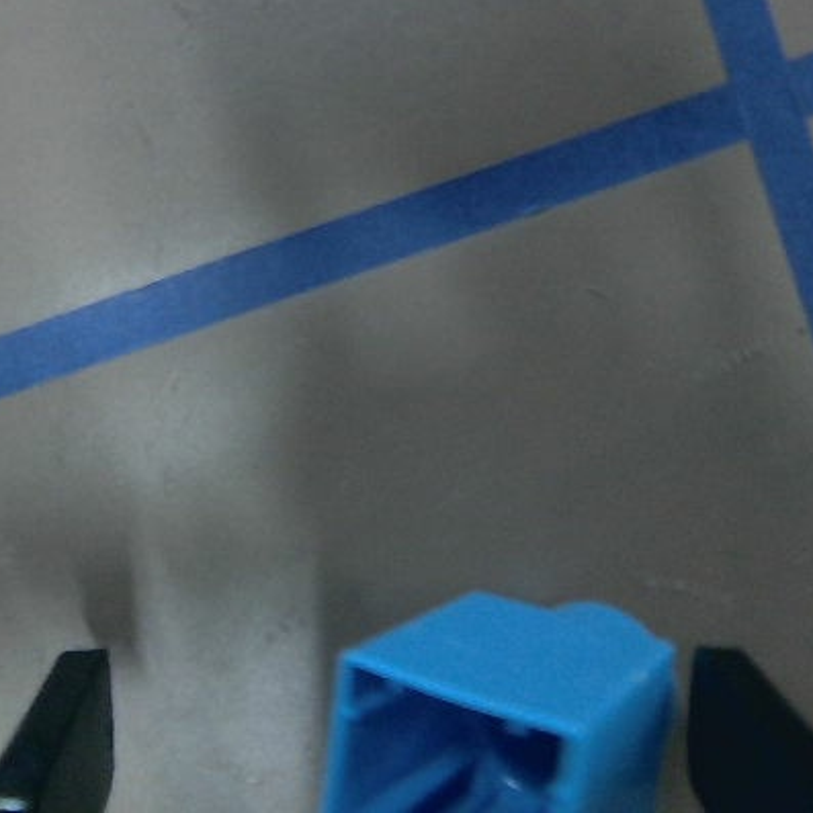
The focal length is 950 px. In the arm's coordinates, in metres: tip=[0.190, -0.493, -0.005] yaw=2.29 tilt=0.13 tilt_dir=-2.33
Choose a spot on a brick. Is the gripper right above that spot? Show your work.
Brick: at (500, 701)
Where the gripper would land: (406, 665)
Error right in the picture ≈ 0.012 m
Error up in the picture ≈ 0.004 m
Picture right, in the arm's axes = (cos(yaw), sin(yaw)) = (cos(2.29), sin(2.29)) = (-0.659, 0.752)
Picture up, in the arm's axes = (-sin(yaw), cos(yaw)) = (-0.752, -0.659)
Move = error right × picture right + error up × picture up = 0.012 × (-0.659, 0.752) + 0.004 × (-0.752, -0.659) = (-0.011, 0.006) m
Target = tip + move = (0.190, -0.493) + (-0.011, 0.006) = (0.179, -0.487) m
Length of the move = √((-0.011)² + 0.006²) = 0.013 m
Lined up (within 0.02 m)? 0.013 < 0.02, so yes
